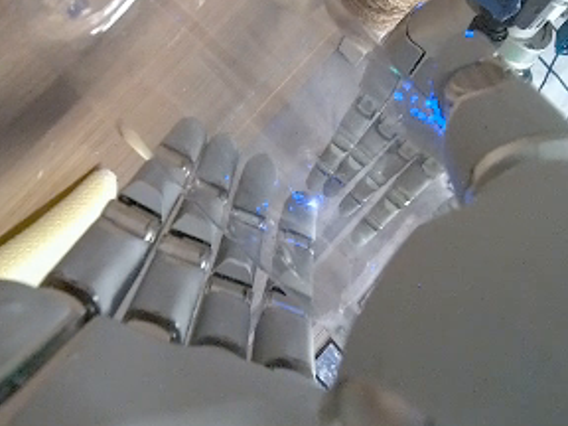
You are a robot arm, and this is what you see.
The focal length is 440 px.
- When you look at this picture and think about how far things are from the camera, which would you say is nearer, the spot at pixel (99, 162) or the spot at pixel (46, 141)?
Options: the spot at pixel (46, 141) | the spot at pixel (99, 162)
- the spot at pixel (46, 141)
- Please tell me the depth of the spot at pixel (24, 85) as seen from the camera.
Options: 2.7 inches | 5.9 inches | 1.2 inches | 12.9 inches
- 5.9 inches
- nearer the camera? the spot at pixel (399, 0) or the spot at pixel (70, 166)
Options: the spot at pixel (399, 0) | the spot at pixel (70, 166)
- the spot at pixel (70, 166)
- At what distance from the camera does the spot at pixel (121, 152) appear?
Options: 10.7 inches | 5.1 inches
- 10.7 inches
